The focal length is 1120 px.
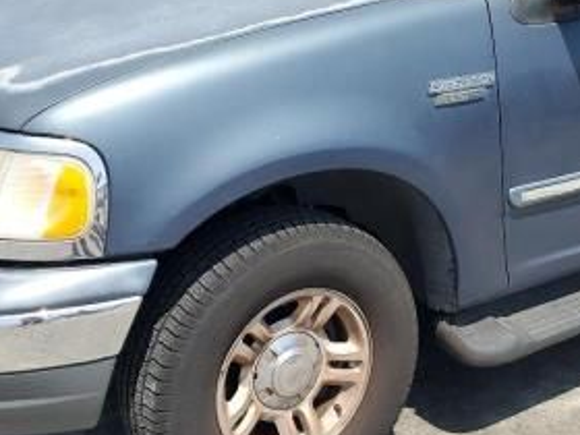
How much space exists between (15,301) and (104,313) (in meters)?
0.19

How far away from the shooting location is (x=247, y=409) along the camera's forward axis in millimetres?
2840

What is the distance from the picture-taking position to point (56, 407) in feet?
8.34

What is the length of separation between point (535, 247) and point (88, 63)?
4.58 ft

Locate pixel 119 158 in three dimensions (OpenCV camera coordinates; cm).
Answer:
(-37, -13, 245)

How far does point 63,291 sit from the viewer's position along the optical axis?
244cm

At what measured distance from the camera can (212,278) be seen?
259cm

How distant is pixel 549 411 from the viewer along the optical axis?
3.50 metres

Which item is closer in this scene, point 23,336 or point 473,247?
point 23,336

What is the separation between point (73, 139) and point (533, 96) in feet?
4.20

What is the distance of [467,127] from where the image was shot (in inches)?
115

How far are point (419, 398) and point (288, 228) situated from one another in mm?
1114

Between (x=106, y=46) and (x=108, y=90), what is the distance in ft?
0.79

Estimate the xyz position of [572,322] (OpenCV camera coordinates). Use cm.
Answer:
(82, 31, 322)

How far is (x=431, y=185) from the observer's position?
113 inches

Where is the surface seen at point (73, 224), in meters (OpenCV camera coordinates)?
(-0.46, 0.01, 2.46)

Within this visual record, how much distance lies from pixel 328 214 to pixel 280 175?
259 millimetres

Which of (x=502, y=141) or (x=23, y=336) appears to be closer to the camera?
(x=23, y=336)

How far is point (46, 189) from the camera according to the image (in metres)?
2.45

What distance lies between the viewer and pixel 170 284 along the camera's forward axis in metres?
2.61
